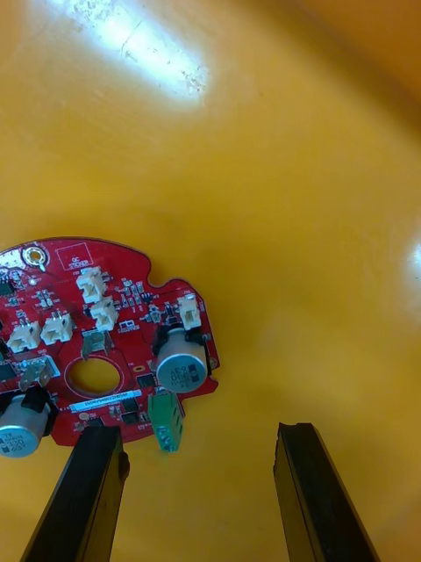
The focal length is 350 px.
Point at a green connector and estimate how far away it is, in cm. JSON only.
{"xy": [166, 416], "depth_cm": 12.3}
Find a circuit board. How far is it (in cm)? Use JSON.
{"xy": [47, 307], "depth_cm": 11.3}
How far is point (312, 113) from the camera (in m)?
0.11
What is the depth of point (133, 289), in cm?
11.4
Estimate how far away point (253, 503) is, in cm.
15.7
